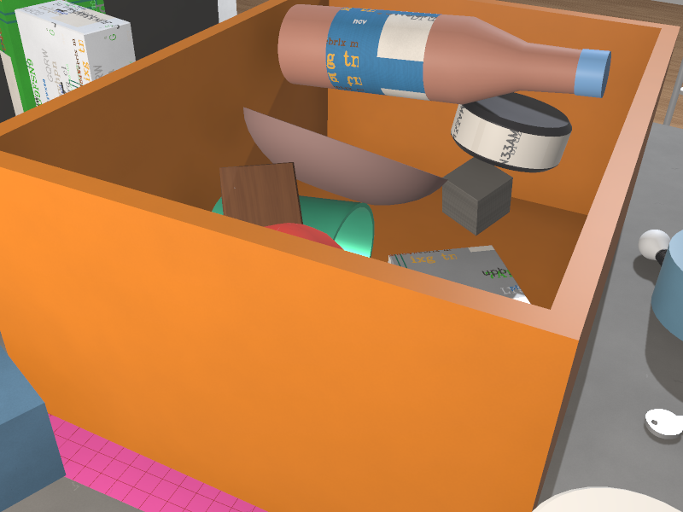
- Judging by the image, how wide do you think the bottle at <428, 56> is?
- About 5.8 cm
- Pick the larger object: the bottle at <428, 56> or the bowl at <339, 164>.
- The bottle
- The bulb and the bottle at <428, 56>: which one is nearer to the camera?
- The bottle
